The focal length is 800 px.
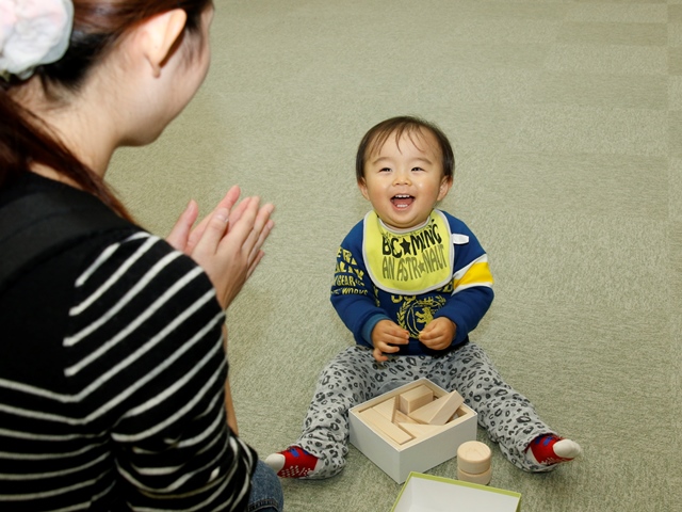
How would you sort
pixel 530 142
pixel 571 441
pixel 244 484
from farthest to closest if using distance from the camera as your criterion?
pixel 530 142, pixel 571 441, pixel 244 484

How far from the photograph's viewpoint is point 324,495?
1.46 meters

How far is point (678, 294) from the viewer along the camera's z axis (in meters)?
1.95

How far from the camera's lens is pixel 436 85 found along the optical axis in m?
3.36

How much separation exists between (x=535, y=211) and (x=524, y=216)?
0.13 feet

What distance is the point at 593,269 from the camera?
81.7 inches

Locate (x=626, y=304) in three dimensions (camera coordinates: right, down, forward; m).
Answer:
(0.68, 0.12, 1.92)

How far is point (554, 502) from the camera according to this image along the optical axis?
1.42 meters

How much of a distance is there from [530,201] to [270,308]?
904 mm

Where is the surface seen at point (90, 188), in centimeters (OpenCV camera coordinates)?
(-24, -6, 76)

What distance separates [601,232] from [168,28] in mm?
1745

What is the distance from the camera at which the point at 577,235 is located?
2232mm

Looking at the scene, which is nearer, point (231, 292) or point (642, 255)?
point (231, 292)

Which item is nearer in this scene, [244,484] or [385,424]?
[244,484]

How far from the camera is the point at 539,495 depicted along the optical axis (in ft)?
4.70

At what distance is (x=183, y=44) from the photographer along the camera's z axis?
79cm

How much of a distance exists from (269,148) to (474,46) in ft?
4.68

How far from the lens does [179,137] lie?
299cm

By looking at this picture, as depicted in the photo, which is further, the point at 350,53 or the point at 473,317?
the point at 350,53

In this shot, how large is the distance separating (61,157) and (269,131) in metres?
2.29

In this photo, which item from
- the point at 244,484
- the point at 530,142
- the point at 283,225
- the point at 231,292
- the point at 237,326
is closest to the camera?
the point at 244,484

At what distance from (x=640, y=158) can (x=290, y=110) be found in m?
1.33

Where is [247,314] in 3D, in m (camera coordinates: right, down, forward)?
(-0.23, 0.14, 1.98)
